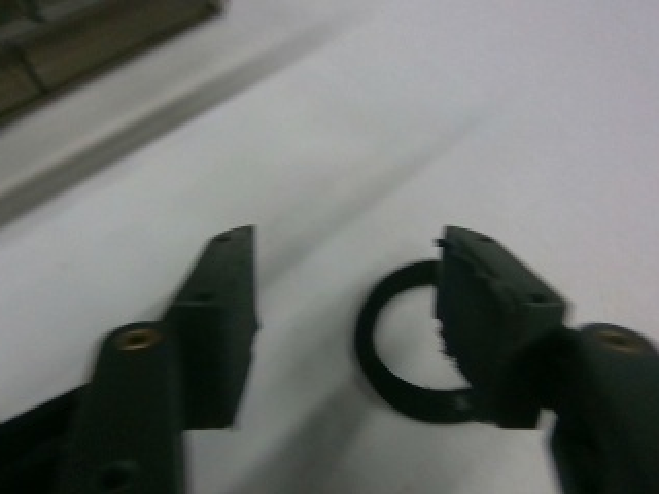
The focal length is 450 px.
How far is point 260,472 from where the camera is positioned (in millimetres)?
108

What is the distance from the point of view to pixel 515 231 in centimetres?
14.8

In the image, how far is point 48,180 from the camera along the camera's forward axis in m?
0.14

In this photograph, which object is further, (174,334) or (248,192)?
(248,192)

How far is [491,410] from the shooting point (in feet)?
0.27

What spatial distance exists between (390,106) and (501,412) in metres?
0.12

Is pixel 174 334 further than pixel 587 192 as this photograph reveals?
No

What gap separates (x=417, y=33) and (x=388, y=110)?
0.157ft

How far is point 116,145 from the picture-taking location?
15.2 centimetres

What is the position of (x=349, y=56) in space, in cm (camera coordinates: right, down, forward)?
(0.8, -7.7, 18.1)

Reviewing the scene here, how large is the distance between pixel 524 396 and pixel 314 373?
5.7 centimetres

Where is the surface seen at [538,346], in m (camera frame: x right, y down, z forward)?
(0.034, 0.016, 0.075)

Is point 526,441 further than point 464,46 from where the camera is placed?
No

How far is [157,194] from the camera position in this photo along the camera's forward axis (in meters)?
0.14

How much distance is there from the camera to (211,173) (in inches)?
5.87

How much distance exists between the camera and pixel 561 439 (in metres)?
0.07

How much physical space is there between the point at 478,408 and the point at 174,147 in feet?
0.41
